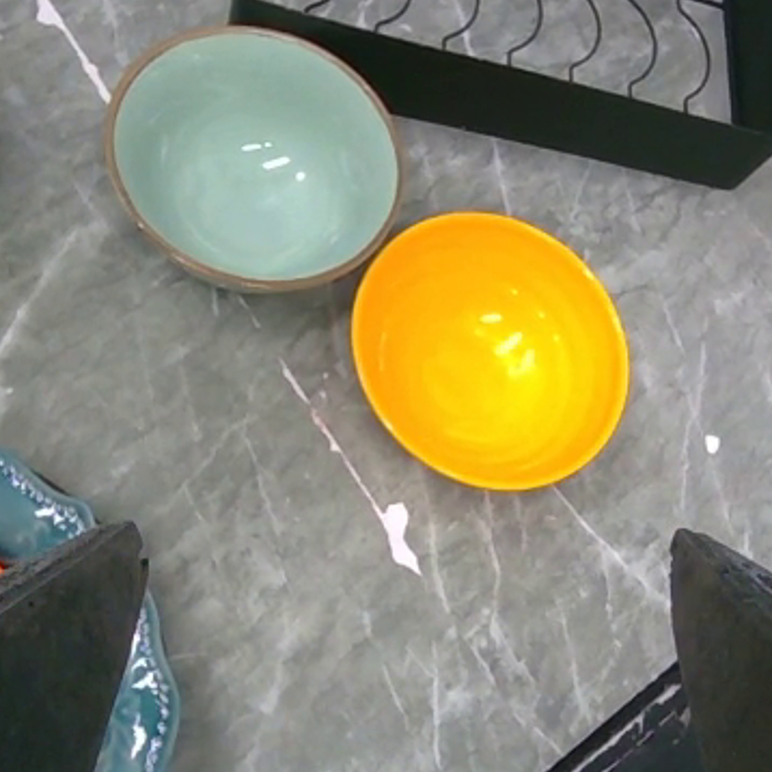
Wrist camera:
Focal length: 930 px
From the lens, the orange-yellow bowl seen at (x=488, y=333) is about 43 cm away.
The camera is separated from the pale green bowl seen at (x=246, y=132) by 41 cm.
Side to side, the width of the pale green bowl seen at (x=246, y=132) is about 12 cm.
